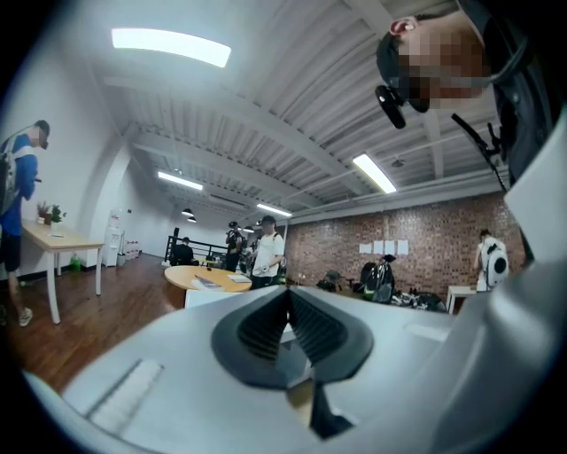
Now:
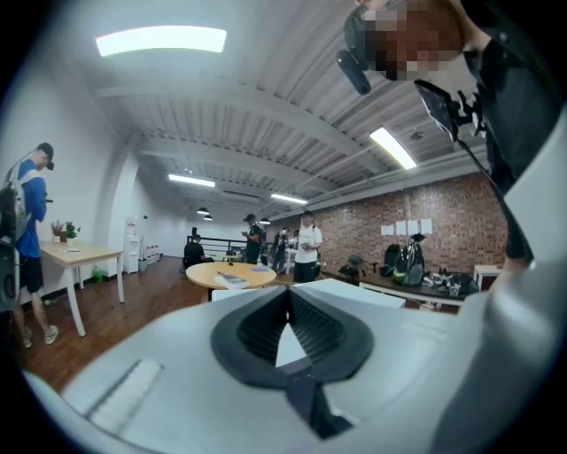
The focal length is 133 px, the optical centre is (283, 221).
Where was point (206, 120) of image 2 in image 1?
[203, 125]
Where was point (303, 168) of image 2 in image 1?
[290, 182]
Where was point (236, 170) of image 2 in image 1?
[226, 177]
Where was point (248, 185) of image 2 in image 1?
[236, 192]
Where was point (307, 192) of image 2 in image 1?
[292, 206]
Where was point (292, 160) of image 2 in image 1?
[280, 174]
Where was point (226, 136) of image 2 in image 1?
[219, 143]
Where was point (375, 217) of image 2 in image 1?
[354, 235]
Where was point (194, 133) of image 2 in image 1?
[189, 135]
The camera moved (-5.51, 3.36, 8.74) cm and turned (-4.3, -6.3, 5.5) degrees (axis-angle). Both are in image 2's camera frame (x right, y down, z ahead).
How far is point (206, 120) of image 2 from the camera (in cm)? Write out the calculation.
Same point in image 1: (203, 125)
Lens distortion: too large to triangulate
Estimated depth ≈ 169.1 cm
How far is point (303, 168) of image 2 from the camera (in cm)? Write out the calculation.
Same point in image 1: (290, 182)
Lens distortion: small
Corrected for the turn = (290, 182) rotated by (4.3, 6.3, -5.5) degrees = (301, 169)
Disparity in x = 301 − 303 = -2 px, too small to triangulate
Estimated depth ≈ 320.4 cm
